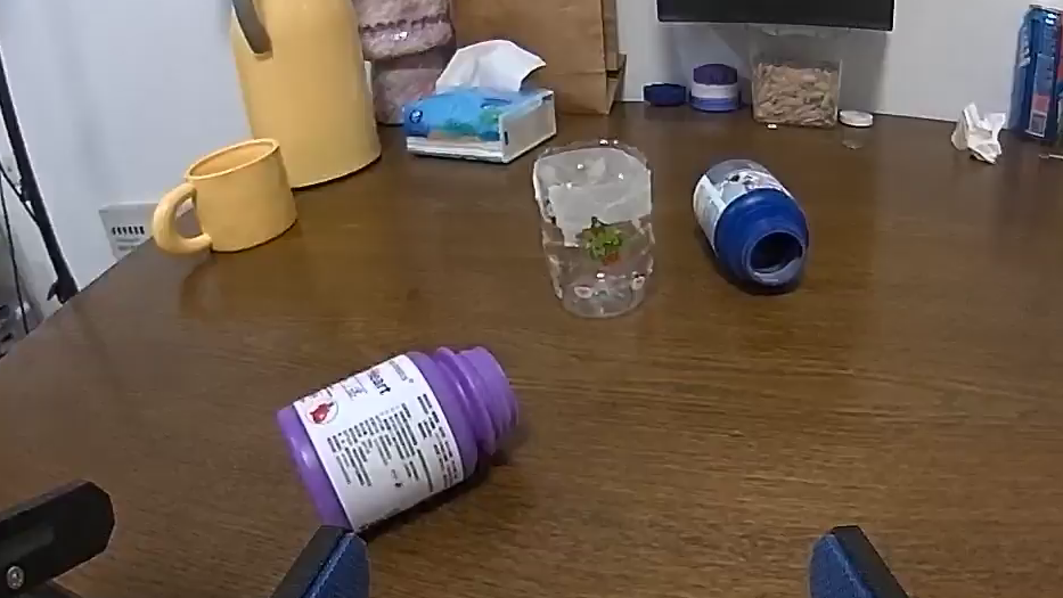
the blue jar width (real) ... 6.1 centimeters.
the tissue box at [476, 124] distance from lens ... 66.7 centimeters.
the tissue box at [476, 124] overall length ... 16.2 centimeters.
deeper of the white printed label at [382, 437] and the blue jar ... The blue jar.
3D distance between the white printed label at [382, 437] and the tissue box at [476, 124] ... 47.1 centimeters.
